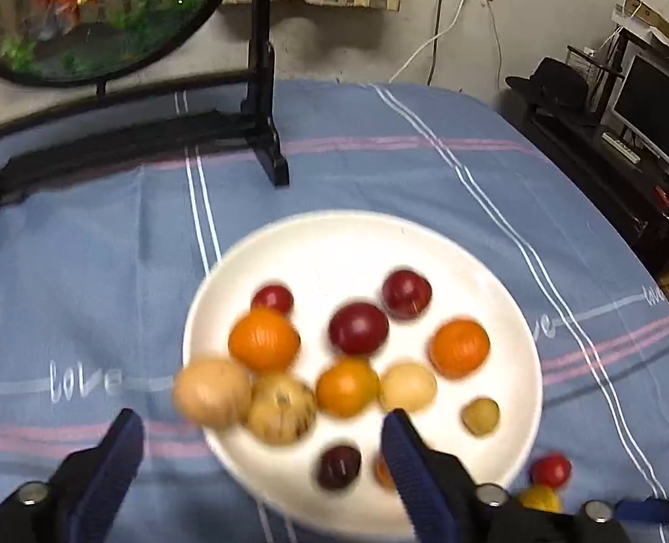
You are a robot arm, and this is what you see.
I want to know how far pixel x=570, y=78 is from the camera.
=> about 99.3 cm
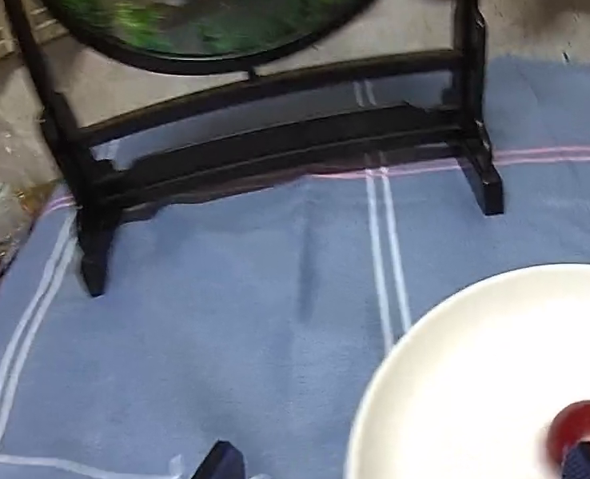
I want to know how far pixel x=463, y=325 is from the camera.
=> about 26.0 cm
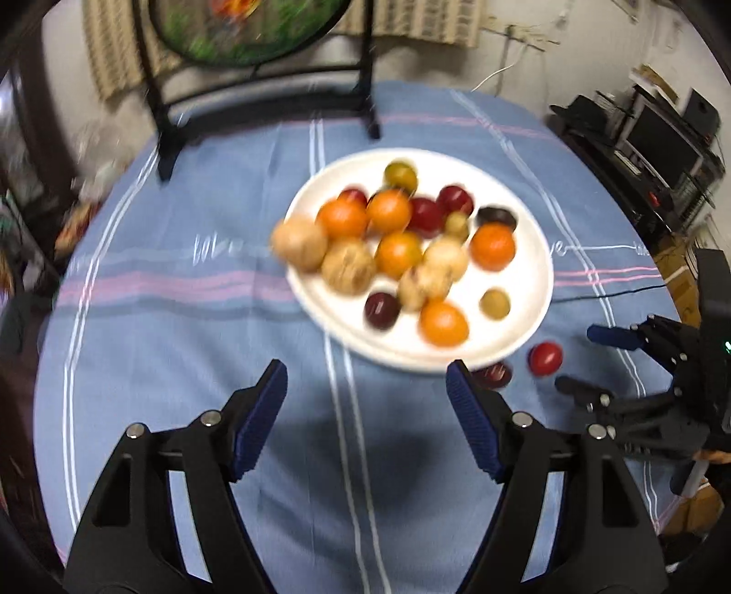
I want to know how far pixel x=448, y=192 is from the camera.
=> about 25.9 cm
